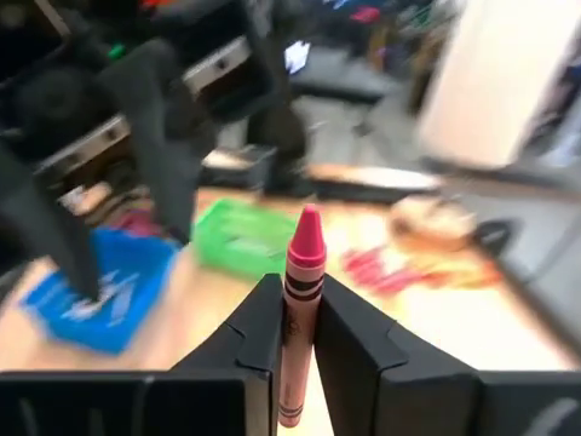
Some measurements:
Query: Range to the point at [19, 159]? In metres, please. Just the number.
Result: 0.160
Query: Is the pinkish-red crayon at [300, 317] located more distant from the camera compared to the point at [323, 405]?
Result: no
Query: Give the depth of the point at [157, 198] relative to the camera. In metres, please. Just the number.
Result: 0.129
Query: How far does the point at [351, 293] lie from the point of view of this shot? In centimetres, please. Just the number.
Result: 9.2
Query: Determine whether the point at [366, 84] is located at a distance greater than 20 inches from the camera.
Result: yes
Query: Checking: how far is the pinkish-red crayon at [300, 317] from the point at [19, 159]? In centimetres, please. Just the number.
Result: 14.6
